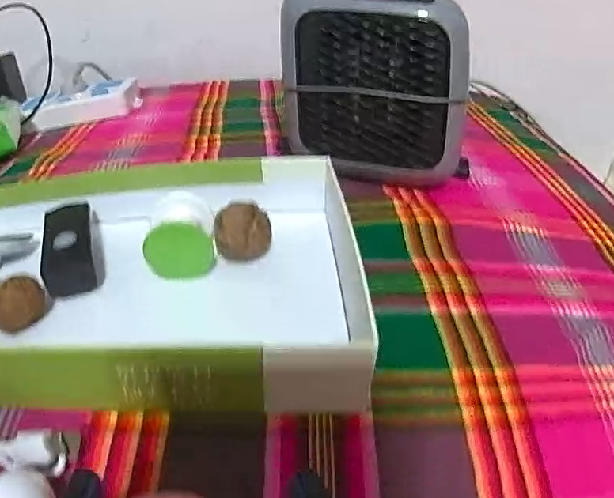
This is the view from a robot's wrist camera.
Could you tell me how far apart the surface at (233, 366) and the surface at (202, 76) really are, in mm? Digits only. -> 521
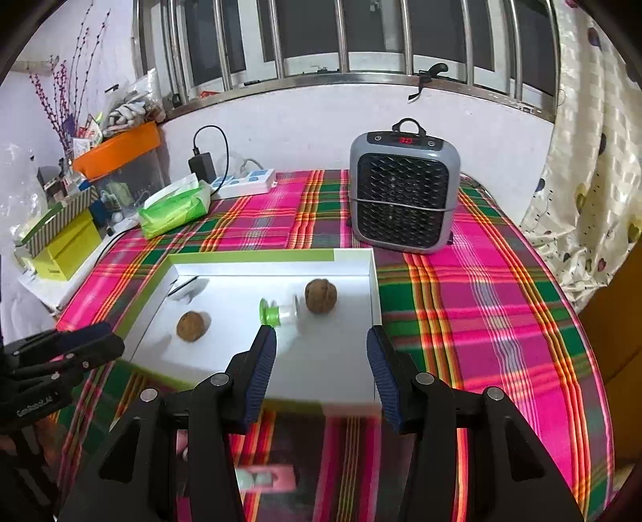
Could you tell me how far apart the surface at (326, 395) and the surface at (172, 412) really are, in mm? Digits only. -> 124
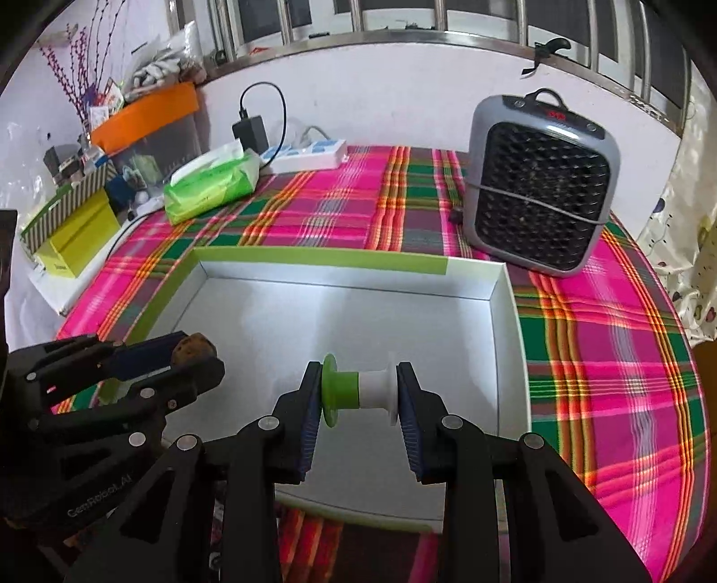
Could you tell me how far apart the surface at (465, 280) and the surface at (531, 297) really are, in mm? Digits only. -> 63
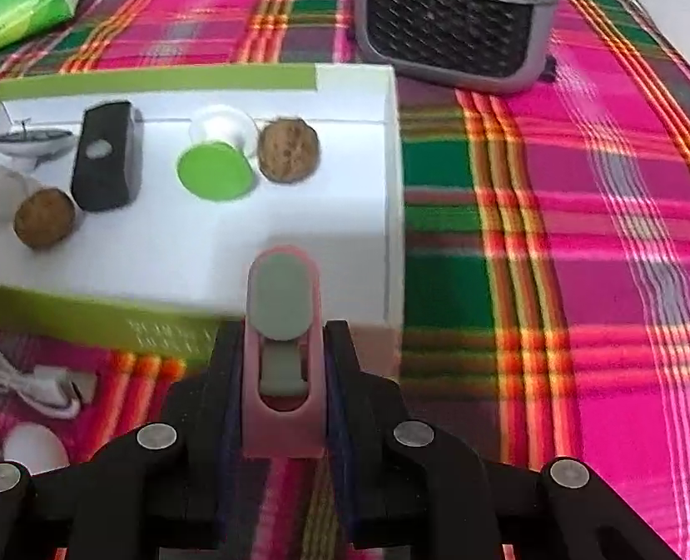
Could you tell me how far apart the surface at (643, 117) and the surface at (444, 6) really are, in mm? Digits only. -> 150
